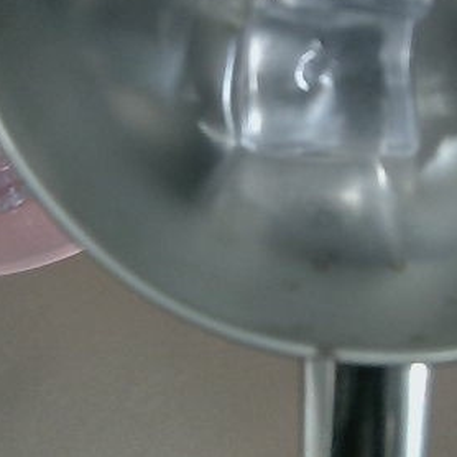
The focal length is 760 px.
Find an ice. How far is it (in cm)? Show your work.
Pixel: (321, 84)
Edge pixels: (235, 75), (409, 82)
Span in pixels = √((409 − 235)² + (82 − 75)²) = 174 px
Real span ≈ 2.8 cm
Distance from the camera = focal length × real span / span in pixels = 760 × 2.8 / 174 = 12.2 cm
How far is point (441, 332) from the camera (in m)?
0.096
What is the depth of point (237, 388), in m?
0.357
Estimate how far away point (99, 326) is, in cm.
34.5
